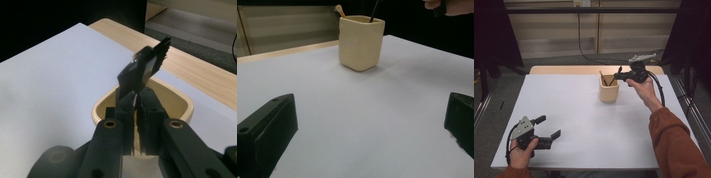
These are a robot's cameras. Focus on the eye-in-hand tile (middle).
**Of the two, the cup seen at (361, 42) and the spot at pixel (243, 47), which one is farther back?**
the spot at pixel (243, 47)

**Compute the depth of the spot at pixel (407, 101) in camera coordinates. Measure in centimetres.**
approximately 29.3 cm

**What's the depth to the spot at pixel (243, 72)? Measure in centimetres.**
approximately 33.1 cm

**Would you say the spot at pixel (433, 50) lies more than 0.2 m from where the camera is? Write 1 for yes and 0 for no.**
1

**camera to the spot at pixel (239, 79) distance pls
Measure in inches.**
approximately 12.1 in

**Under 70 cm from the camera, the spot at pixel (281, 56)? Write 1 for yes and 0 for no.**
1

